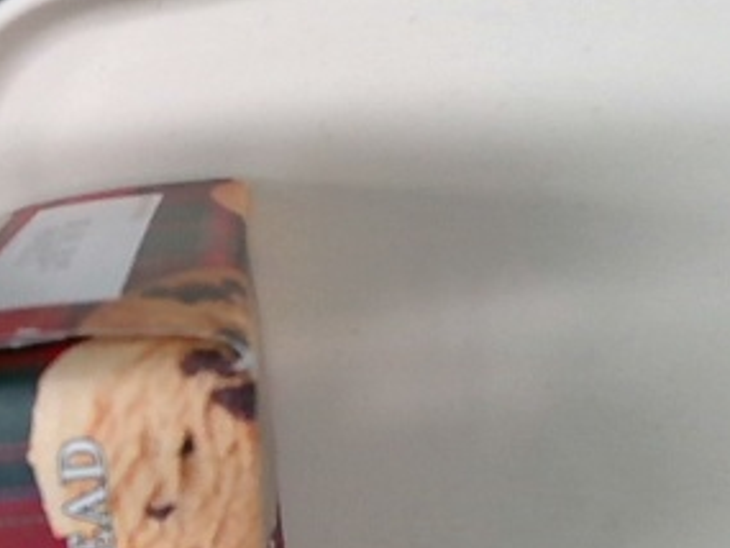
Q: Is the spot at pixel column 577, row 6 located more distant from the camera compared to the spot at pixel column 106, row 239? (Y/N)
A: Y.
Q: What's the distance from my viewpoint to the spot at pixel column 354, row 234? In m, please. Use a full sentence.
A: The z-distance from the camera to the spot at pixel column 354, row 234 is 0.145 m.
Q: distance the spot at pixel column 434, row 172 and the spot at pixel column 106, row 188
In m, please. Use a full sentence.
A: Going straight from the spot at pixel column 434, row 172 to the spot at pixel column 106, row 188 covers 0.047 m.
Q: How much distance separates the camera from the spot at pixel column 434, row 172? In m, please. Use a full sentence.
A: The spot at pixel column 434, row 172 lies at roughly 0.144 m from the camera.
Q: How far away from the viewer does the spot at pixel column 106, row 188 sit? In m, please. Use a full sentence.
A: Relative to the camera, the spot at pixel column 106, row 188 sits at a depth of 0.138 m.
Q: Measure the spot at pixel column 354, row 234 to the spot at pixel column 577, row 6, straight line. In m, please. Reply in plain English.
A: Straight-line distance, the spot at pixel column 354, row 234 to the spot at pixel column 577, row 6: 0.043 m.
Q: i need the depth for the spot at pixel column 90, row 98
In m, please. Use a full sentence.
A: The spot at pixel column 90, row 98 lies at roughly 0.134 m from the camera.
